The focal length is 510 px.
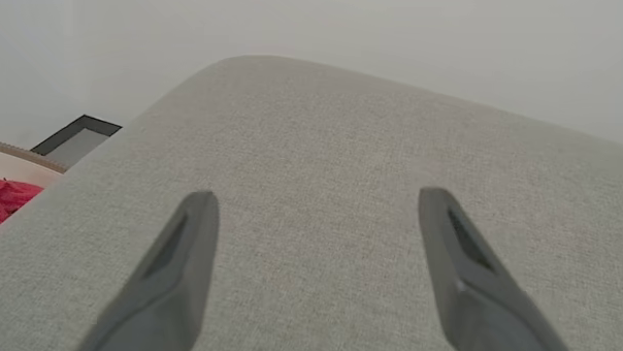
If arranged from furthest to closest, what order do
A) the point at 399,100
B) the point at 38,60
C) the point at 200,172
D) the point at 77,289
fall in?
1. the point at 38,60
2. the point at 399,100
3. the point at 200,172
4. the point at 77,289

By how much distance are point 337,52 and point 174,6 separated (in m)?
0.24

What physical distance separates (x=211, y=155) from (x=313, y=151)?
0.07 metres

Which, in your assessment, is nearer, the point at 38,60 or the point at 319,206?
the point at 319,206

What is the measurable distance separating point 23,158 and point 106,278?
18.71 inches

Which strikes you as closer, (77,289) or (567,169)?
(77,289)

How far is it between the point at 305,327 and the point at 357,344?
0.03 metres

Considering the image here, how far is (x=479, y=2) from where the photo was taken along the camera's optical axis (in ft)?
1.73

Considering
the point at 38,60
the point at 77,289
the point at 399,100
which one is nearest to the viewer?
the point at 77,289

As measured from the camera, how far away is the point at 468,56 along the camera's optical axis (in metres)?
0.57

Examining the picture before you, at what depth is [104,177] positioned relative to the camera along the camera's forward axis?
14.16 inches

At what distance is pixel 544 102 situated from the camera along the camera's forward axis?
566 mm

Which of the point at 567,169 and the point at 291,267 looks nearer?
the point at 291,267

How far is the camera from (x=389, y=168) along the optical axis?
37.6cm

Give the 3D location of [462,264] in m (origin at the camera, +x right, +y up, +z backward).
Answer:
(0.025, -0.014, -0.084)

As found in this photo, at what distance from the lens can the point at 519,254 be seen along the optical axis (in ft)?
1.04

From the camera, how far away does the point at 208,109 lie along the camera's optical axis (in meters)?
0.43

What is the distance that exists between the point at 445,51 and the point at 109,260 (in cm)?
43.0

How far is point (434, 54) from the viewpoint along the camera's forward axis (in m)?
0.58

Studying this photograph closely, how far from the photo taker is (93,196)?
345 mm

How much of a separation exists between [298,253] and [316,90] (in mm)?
204

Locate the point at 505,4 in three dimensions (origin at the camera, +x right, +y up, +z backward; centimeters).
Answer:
(20.8, 18.3, -52.0)

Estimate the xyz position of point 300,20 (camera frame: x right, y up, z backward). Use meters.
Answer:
(-0.014, 0.195, -0.617)
